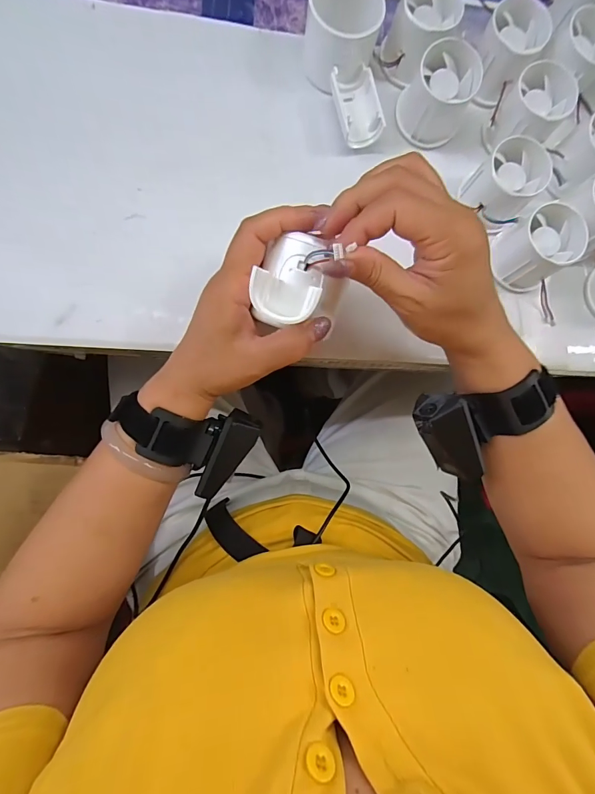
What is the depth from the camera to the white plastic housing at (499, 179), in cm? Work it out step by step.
Edge pixels: (545, 149), (483, 217)
Physical size across the view ≈ 7.9 cm
Size in pixels = √((545 − 483)² + (217 − 149)²) = 92 px
Focal length ≈ 380 px
Distance = focal length × physical size / size in pixels = 380 × 7.9 / 92 = 32.6 cm
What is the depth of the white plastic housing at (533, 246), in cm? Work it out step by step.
Edge pixels: (493, 273), (583, 219)
Physical size across the view ≈ 9.0 cm
Size in pixels = √((583 − 493)² + (273 − 219)²) = 105 px
Distance = focal length × physical size / size in pixels = 380 × 9.0 / 105 = 32.6 cm
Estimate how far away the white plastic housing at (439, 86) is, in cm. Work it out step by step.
Edge pixels: (470, 44), (411, 144)
Physical size across the view ≈ 9.8 cm
Size in pixels = √((470 − 411)² + (144 − 44)²) = 116 px
Distance = focal length × physical size / size in pixels = 380 × 9.8 / 116 = 32.1 cm
